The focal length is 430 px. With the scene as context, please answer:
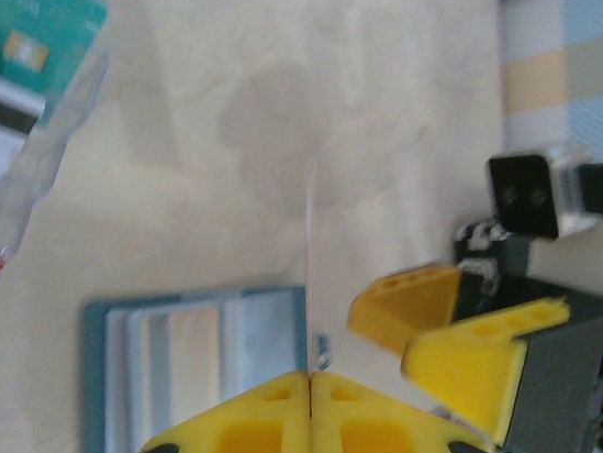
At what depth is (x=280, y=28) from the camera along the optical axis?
1.122 ft

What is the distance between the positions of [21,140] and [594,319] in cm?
20.4

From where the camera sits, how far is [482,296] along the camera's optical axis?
224 mm

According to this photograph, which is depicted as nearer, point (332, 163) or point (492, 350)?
point (492, 350)

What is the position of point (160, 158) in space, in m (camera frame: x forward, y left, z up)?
(0.266, 0.086, 0.041)

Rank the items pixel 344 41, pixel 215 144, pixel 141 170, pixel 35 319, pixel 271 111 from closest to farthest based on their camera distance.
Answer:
pixel 35 319
pixel 141 170
pixel 215 144
pixel 271 111
pixel 344 41

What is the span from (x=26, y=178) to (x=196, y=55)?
0.162 metres

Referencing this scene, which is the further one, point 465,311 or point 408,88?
point 408,88

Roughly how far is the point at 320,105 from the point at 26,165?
0.257 metres

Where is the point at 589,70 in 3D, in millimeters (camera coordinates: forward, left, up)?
(638, -431, 233)

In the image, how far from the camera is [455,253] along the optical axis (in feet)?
1.726

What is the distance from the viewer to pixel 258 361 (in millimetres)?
298

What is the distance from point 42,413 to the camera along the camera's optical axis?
215 mm

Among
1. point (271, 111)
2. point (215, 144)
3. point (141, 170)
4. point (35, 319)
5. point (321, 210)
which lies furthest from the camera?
point (321, 210)

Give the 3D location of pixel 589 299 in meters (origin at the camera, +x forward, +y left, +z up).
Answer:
(0.163, -0.111, -0.028)

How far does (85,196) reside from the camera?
0.235 m

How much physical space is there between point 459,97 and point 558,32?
256 mm

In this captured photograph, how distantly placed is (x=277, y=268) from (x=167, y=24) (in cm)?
18.2

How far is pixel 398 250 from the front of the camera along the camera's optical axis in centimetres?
44.6

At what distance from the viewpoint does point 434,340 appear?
0.488 ft

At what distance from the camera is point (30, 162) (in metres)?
0.156

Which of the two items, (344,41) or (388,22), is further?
(388,22)

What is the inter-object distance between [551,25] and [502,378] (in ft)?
2.391
